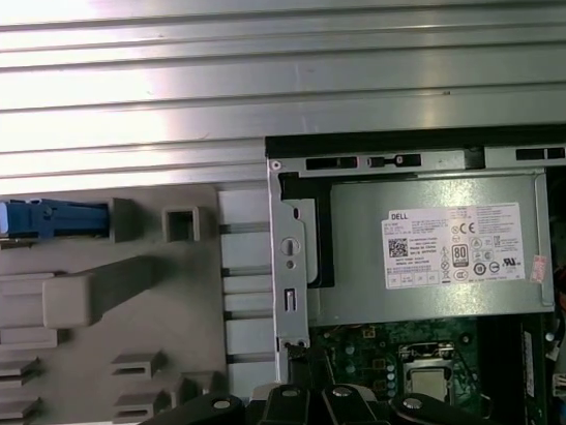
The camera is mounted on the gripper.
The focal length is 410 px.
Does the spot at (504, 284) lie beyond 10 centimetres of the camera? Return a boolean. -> true
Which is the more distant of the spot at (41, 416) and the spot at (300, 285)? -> the spot at (41, 416)
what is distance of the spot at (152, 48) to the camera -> 37.9 centimetres
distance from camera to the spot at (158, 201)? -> 37.4 centimetres
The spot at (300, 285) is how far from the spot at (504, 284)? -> 11.3 centimetres
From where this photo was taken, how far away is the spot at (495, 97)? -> 38.4 centimetres
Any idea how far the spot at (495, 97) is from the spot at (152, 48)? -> 32.8 centimetres
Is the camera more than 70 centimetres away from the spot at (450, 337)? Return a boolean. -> false
